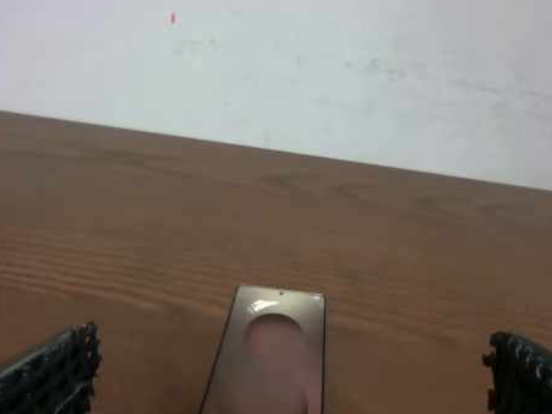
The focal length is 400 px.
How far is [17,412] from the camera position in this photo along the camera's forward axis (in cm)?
7.2

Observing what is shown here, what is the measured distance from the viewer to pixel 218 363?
0.897 feet

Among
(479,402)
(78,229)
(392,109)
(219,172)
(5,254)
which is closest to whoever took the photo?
(479,402)

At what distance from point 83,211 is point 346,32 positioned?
0.393 metres

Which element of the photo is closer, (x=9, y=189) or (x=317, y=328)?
(x=317, y=328)

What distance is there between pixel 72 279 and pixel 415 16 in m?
0.501

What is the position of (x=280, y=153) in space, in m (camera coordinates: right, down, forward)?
(0.009, -0.081, 0.611)

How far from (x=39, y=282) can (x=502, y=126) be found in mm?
610

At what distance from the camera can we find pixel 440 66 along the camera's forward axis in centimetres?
54.0

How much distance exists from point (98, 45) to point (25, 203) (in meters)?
0.262

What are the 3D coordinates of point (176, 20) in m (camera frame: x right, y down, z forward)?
(-0.132, -0.249, 0.543)

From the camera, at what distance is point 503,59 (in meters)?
0.528

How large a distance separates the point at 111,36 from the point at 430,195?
493 mm

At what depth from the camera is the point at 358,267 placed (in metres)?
0.393

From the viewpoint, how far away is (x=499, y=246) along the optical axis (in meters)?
0.452

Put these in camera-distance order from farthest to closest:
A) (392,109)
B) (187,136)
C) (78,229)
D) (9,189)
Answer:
(187,136)
(392,109)
(9,189)
(78,229)

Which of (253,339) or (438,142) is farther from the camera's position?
(438,142)

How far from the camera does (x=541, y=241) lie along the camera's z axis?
18.64 inches

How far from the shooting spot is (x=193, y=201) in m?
0.465

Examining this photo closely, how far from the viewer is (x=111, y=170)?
0.507m

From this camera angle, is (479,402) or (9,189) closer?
(479,402)

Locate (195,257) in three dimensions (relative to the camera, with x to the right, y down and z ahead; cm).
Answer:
(-7.5, 4.8, 38.1)

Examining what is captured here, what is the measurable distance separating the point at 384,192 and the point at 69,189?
1.273 feet
